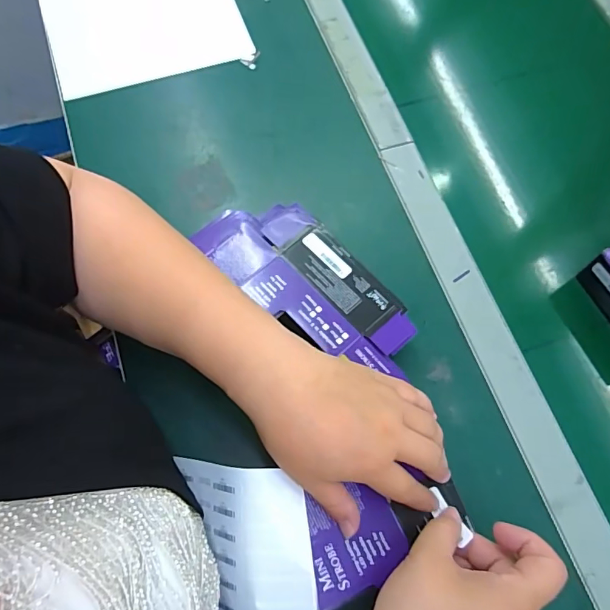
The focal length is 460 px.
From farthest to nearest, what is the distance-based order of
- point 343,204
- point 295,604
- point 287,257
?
point 343,204 > point 287,257 > point 295,604

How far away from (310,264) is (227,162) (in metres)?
0.165

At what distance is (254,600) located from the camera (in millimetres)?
278

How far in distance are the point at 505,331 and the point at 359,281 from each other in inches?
5.68

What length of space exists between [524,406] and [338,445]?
0.211 m

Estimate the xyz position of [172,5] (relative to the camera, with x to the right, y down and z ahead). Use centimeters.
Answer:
(-19.1, -43.1, 71.8)

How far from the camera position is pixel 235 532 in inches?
11.59

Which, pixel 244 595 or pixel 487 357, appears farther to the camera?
pixel 487 357

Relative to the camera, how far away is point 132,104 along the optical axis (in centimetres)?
52.5

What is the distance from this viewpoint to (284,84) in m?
0.535

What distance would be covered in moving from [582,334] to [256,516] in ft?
1.203

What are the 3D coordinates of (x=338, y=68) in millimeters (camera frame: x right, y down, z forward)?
(38, -260, 543)

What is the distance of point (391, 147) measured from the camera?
0.500 metres

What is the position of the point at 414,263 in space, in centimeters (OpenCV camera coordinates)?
(10.5, -3.8, 44.6)

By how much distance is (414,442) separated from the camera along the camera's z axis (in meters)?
0.285

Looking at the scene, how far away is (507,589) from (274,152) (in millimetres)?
430

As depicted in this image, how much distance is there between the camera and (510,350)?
1.350ft

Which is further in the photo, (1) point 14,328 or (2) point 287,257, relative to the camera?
(2) point 287,257

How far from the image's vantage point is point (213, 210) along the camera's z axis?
0.467 meters

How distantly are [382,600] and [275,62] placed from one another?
540 mm

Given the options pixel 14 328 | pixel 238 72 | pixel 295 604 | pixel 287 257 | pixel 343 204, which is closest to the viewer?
pixel 14 328

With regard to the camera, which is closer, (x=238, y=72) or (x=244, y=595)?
(x=244, y=595)

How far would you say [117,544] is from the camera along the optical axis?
8.49 inches
